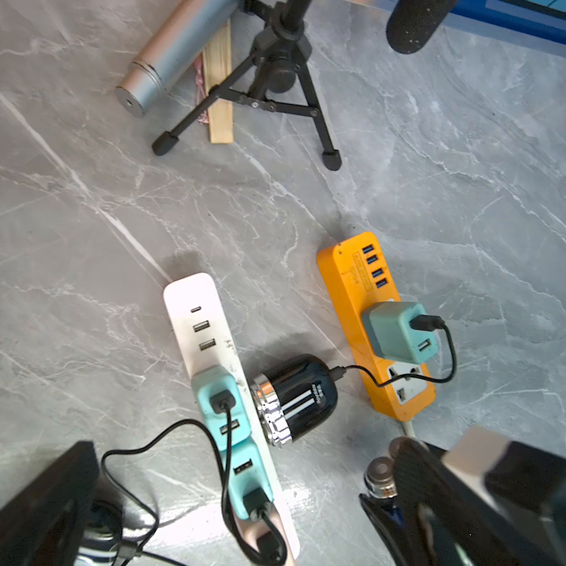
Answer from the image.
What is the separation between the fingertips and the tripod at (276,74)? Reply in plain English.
Close to 21.9 cm.
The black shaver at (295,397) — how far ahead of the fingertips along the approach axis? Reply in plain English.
12.3 cm.
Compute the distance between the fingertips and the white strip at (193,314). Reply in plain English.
15.6 cm from the fingertips.
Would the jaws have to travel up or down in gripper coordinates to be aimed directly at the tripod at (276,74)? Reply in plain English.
For pointing at the tripod at (276,74), the required vertical shift in gripper coordinates is up.
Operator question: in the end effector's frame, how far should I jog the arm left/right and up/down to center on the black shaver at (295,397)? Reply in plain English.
The alignment correction needed for the black shaver at (295,397) in the gripper's own frame is 3.7 cm right and 10.6 cm down.
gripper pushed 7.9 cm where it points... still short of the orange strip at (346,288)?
yes
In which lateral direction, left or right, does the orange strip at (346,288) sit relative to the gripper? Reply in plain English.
From what I can see, right.
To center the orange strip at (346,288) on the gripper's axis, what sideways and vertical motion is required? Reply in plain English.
It's 8.6 cm right and 4.5 cm down in the gripper's frame.
